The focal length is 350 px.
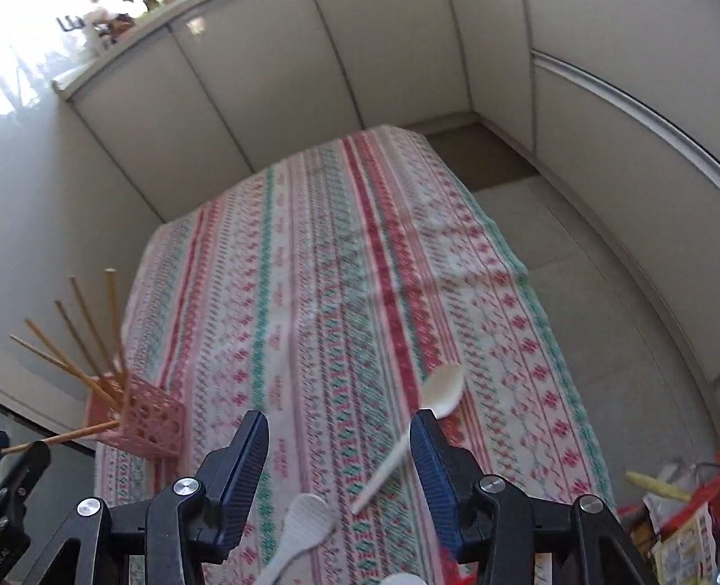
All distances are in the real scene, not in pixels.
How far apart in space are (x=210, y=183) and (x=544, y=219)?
3.483 feet

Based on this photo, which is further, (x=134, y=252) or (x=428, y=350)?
(x=134, y=252)

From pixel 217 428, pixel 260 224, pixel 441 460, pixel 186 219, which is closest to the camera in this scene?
pixel 441 460

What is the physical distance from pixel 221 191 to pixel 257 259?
0.80m

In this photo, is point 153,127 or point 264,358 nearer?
point 264,358

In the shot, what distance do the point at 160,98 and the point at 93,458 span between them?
99.2 cm

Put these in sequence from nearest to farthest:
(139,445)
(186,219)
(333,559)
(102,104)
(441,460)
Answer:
(441,460) → (333,559) → (139,445) → (186,219) → (102,104)

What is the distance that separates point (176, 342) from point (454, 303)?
1.241 feet

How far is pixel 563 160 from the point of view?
0.72m

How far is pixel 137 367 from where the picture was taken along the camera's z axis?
0.44 meters

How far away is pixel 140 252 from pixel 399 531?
1096 millimetres

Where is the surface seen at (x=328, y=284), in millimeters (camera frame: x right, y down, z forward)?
(-40, -11, 431)

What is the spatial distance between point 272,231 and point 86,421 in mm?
383

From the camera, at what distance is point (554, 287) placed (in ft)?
2.27

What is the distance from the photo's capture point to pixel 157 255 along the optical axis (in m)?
0.61

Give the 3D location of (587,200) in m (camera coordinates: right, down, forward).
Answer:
(0.546, -0.236, 0.685)

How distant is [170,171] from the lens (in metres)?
1.02

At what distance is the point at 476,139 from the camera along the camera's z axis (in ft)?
3.63

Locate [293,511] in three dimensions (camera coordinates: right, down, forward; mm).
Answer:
(-60, 199, 268)

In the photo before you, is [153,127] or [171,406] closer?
[171,406]

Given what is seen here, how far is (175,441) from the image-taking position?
0.33 meters

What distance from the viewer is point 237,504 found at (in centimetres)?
7.2

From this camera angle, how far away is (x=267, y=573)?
0.23 meters
